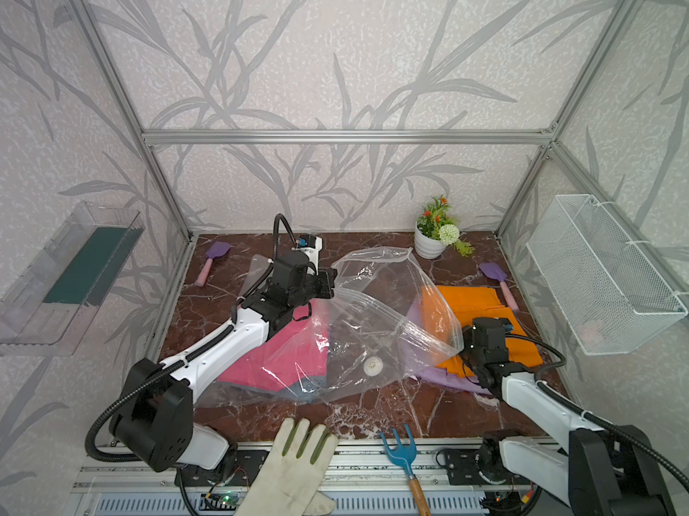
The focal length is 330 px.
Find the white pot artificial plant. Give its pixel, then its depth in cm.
(435, 230), 103.9 cm
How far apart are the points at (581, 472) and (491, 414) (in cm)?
42.6
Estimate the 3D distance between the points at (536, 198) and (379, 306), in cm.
70.2
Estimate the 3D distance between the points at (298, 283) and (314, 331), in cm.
27.0
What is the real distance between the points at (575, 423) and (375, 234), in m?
0.85
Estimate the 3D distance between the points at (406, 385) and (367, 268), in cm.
33.1
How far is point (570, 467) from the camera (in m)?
0.45
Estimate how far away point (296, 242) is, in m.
0.72
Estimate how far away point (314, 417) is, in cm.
82.2
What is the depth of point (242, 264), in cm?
114.0
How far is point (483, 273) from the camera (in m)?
1.11
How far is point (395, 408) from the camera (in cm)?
83.8
